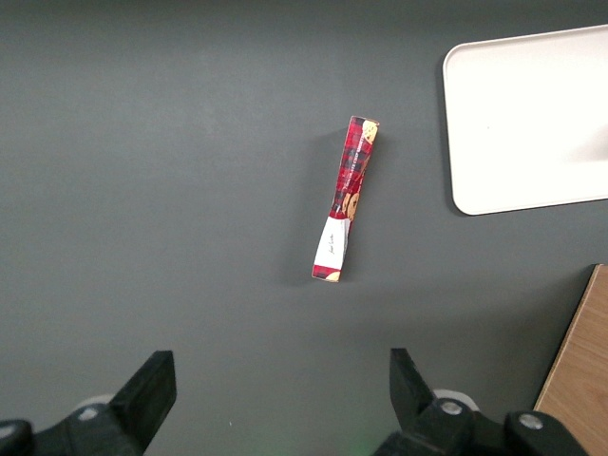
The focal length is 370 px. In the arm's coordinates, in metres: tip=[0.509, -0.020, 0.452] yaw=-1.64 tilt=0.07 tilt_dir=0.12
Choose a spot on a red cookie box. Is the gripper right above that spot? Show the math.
Red cookie box: pixel (347, 199)
Where the gripper would land: (301, 237)
Error right in the image ≈ 0.067 m
Error up in the image ≈ 0.063 m
Image right, in the arm's axes = (cos(yaw), sin(yaw)) = (cos(-1.64), sin(-1.64)) = (-0.069, -0.998)
Image up, in the arm's axes = (-sin(yaw), cos(yaw)) = (0.998, -0.069)
Move = error right * image right + error up * image up = 0.067 * (-0.069, -0.998) + 0.063 * (0.998, -0.069) = (0.058, -0.071) m
Goal = tip + move = (0.509, -0.020) + (0.058, -0.071) = (0.567, -0.091) m
Distance to move = sqrt(0.058^2 + (-0.071)^2) = 0.092 m
Lined up (within 0.02 m)? 0.092 >= 0.02, so no
